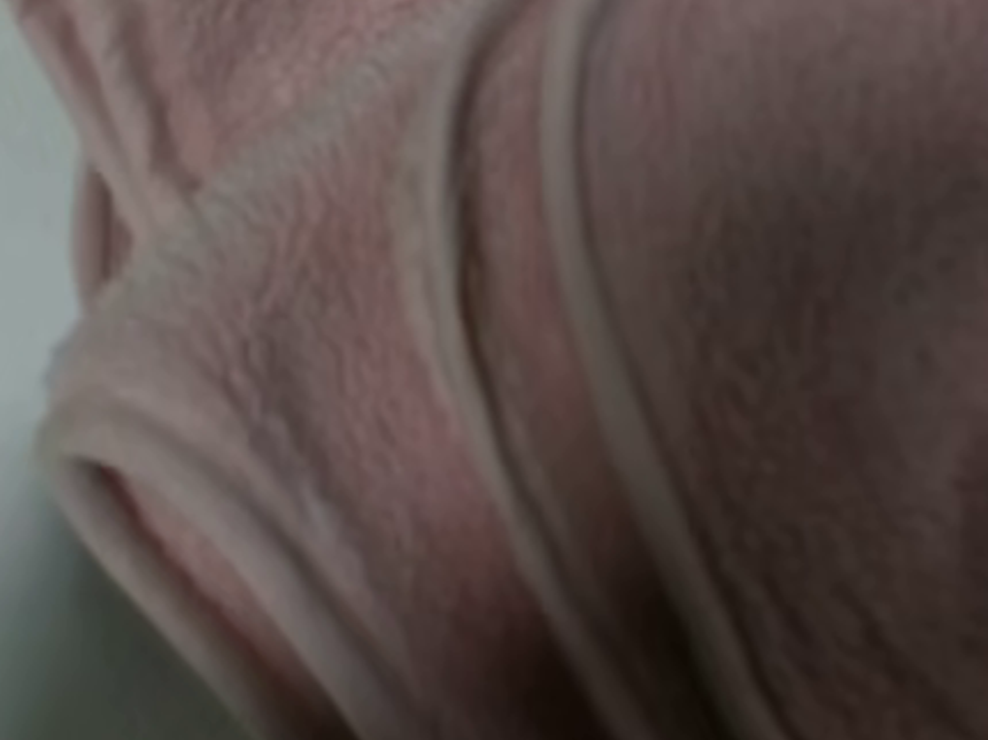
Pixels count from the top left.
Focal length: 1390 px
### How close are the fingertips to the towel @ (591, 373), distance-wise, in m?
Something like 0.036 m.

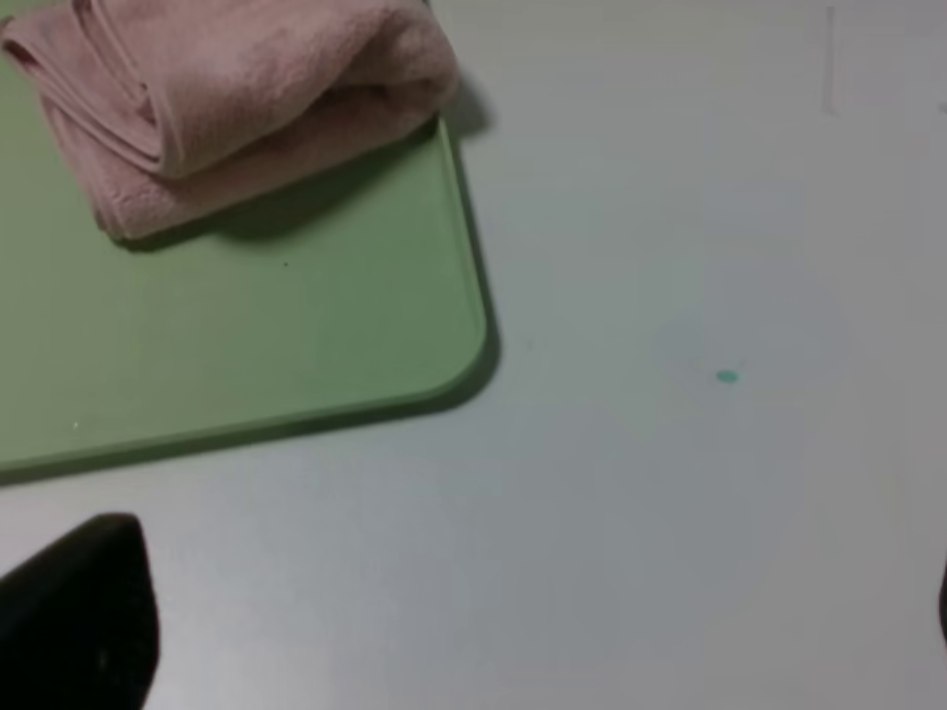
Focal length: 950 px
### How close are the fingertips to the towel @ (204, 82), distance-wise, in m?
Something like 0.334 m.

